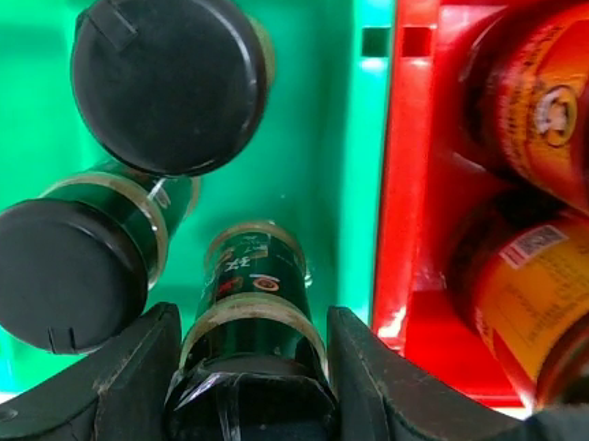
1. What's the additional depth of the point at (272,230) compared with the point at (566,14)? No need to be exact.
5cm.
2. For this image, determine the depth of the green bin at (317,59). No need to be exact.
21cm.
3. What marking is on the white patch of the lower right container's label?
A barcode.
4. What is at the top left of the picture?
It is a bottle with a round black cap, seen from above.
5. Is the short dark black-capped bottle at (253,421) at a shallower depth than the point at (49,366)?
Yep.
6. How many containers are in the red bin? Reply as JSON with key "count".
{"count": 2}
